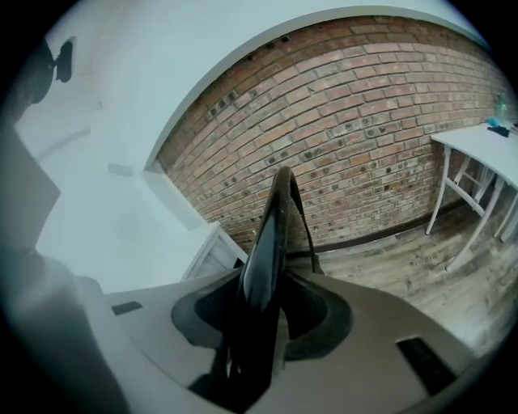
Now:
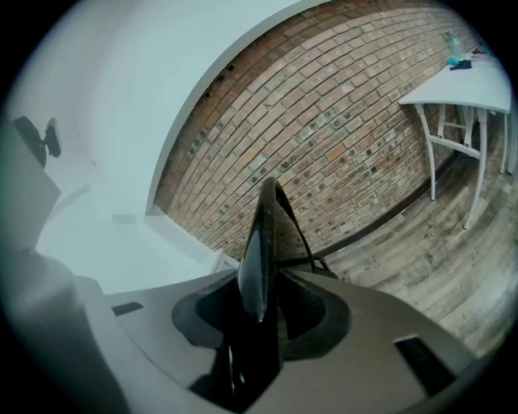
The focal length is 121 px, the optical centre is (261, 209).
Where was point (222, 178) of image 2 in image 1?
[238, 149]
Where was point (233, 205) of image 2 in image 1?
[241, 181]
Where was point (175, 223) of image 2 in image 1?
[173, 185]
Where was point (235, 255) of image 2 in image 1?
[228, 231]
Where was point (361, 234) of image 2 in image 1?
[353, 243]
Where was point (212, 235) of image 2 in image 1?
[209, 206]
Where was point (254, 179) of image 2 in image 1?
[272, 159]
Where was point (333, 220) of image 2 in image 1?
[334, 222]
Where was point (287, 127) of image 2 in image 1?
[323, 118]
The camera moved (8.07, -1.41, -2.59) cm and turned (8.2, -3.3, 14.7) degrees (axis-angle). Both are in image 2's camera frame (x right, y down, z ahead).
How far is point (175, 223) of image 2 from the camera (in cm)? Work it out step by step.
Same point in image 1: (173, 185)
Lens distortion: too large to triangulate
Estimated depth ≈ 103.6 cm
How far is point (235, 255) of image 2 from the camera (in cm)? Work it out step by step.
Same point in image 1: (228, 231)
Lens distortion: small
Corrected for the turn = (228, 231) rotated by (-8.2, 3.3, -14.7) degrees = (243, 256)
Shift in x = 243 - 235 = 8 px, too small to triangulate
Estimated depth ≈ 115.8 cm
